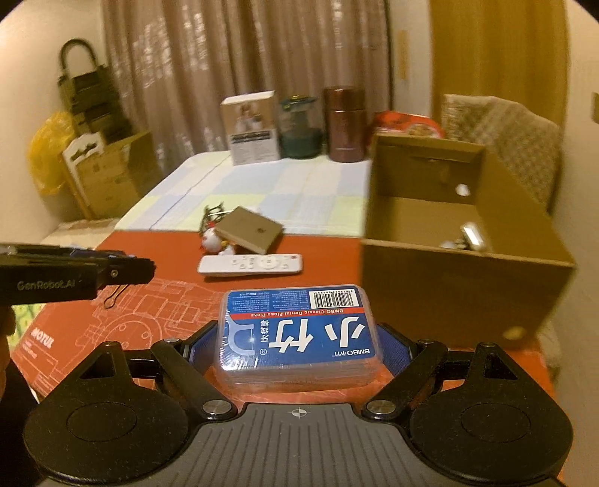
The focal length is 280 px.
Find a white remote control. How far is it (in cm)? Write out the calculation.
Pixel: (250, 264)
Endpoints: (197, 266), (302, 265)
Apparent span = sqrt((302 - 197)^2 + (266 - 265)^2) = 105 px
Real span: about 15.3 cm
Depth = focal length * real span / apparent span = 280 * 15.3 / 105 = 40.8 cm
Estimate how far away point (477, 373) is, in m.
0.064
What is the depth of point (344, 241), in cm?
43.5
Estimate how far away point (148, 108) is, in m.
1.520
